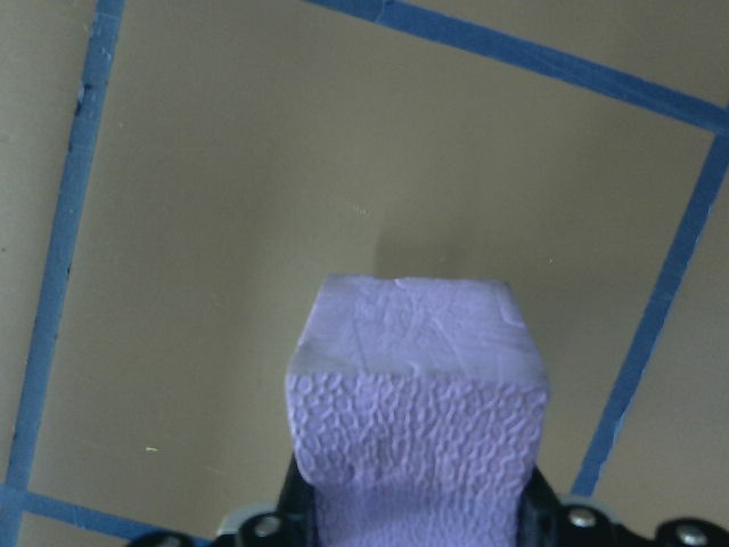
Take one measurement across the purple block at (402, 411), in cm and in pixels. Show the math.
True size ≈ 5.9 cm
Edge pixels: (288, 411), (543, 411)
Size in the image = 543 − 288 = 255 px
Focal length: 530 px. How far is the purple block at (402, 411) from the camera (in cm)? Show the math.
Depth = focal length × true size / size in the image = 530 × 5.9 / 255 = 12.3 cm
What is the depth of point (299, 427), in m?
0.125
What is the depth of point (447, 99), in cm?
20.1
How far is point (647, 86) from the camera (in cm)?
20.0
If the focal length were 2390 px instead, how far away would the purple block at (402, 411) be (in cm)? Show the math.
Depth = focal length × true size / size in the image = 2390 × 5.9 / 255 = 55.3 cm
